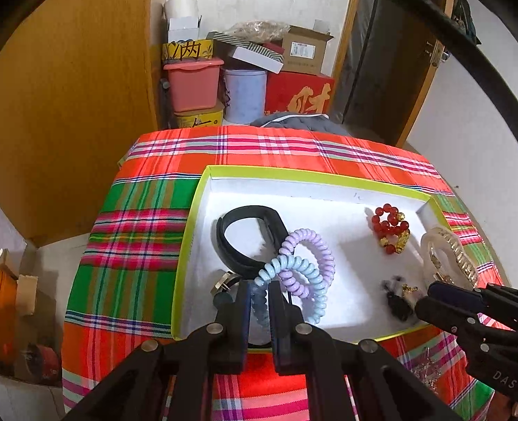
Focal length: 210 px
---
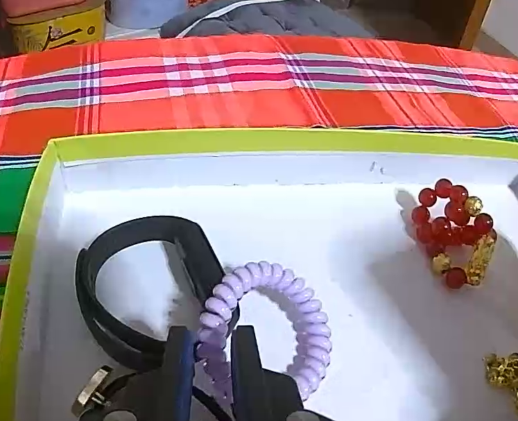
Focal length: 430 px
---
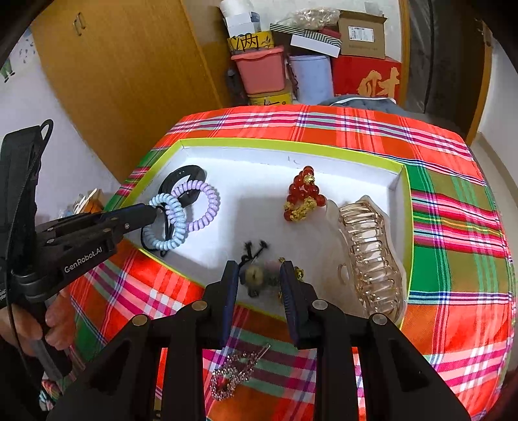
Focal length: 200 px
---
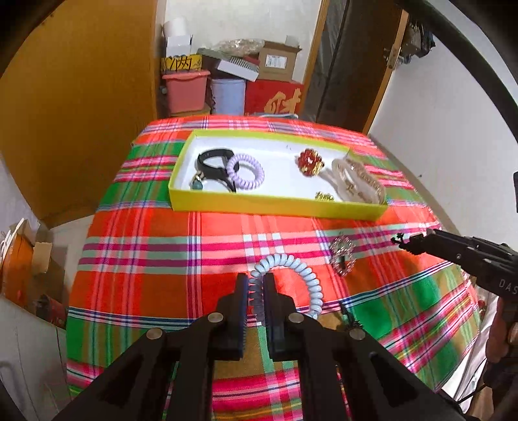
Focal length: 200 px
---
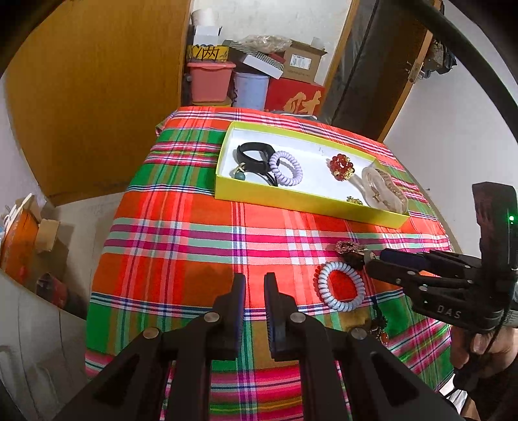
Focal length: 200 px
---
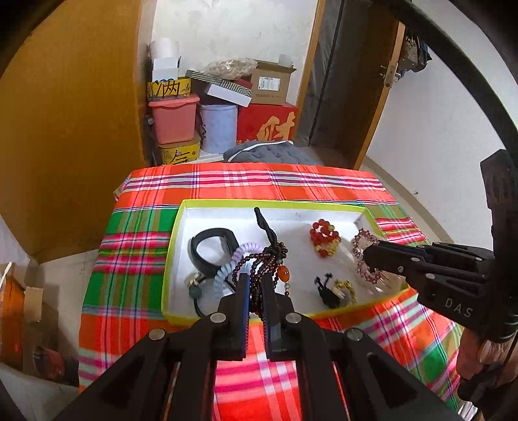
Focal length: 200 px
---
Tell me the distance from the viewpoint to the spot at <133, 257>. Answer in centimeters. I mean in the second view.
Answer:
17.0 cm.
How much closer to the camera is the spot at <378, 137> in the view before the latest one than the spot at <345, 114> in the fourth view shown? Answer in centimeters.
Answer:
70.3 cm.
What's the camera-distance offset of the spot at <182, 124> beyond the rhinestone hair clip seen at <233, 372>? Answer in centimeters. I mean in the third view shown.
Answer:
24.9 cm.
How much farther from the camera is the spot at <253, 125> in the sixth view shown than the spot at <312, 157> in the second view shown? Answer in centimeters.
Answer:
80.8 cm.
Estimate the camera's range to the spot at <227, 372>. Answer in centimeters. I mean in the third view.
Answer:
11.2 cm.
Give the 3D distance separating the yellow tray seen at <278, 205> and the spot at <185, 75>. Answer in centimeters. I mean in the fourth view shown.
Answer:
85.0 cm.
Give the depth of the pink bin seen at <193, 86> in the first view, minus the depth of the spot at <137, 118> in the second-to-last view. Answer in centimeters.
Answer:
11.7 cm.
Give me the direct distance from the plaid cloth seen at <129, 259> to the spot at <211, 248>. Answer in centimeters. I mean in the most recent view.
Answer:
10.5 cm.
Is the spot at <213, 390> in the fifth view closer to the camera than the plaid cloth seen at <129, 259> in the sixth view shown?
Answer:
Yes.
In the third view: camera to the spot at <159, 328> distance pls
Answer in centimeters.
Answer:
6.8 cm.
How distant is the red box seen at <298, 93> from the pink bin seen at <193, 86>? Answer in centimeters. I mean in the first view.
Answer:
55.0 cm.
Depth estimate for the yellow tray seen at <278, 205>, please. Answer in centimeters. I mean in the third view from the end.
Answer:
21.7 cm.
